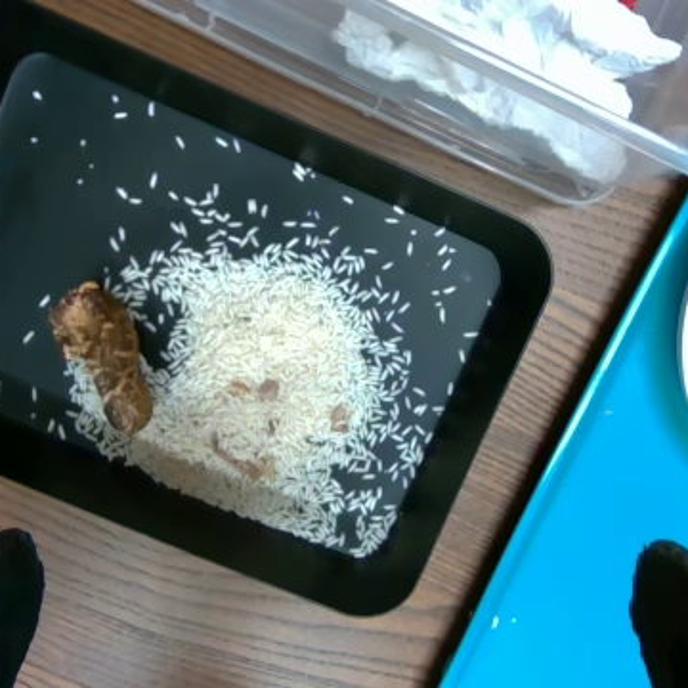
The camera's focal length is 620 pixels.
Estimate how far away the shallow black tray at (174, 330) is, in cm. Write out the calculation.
Real size ≈ 19.7 cm
Edges: (100, 513), (265, 110)
Size in pixels = √((265 - 100)² + (513 - 110)²) = 435 px
Distance from the camera = focal length × real size / size in pixels = 620 × 19.7 / 435 = 28.1 cm
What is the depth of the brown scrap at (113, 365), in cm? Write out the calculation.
Real size ≈ 6.6 cm
Edges: (71, 291), (146, 422)
Size in pixels = √((146 - 71)² + (422 - 291)²) = 151 px
Distance from the camera = focal length × real size / size in pixels = 620 × 6.6 / 151 = 27.1 cm
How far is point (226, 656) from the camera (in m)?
0.314
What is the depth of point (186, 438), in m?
0.296
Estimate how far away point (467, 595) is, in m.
0.314
